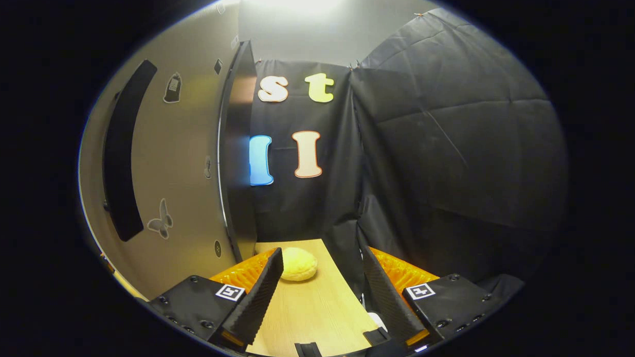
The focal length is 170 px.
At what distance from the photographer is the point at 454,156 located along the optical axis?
36.6 cm

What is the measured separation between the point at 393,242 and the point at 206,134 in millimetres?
918

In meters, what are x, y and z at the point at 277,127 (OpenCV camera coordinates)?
(-0.230, -0.328, 0.880)

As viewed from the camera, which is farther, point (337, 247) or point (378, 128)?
point (337, 247)

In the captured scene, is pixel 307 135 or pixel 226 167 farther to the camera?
pixel 307 135

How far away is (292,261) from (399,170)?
59.0 cm

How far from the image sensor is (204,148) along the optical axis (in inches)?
9.90

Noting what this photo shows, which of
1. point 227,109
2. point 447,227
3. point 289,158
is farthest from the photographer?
point 289,158

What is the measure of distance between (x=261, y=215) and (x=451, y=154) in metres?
0.93

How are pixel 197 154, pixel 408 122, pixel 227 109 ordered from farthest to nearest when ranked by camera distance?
pixel 408 122 > pixel 227 109 > pixel 197 154

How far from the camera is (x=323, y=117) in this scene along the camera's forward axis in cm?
97.3

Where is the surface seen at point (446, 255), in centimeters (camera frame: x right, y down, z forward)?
(45.4, 30.9, 38.4)

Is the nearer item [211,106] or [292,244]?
[211,106]

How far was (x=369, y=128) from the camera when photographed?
869mm

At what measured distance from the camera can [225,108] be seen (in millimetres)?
303

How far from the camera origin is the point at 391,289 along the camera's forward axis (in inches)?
2.74

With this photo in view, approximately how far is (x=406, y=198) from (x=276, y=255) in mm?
651

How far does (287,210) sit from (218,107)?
2.442ft

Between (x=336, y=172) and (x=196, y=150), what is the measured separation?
85.9cm

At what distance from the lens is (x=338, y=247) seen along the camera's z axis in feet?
3.12

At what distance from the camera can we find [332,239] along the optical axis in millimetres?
976

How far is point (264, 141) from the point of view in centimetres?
82.5

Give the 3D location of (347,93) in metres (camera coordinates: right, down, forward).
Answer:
(0.211, -0.684, 1.016)
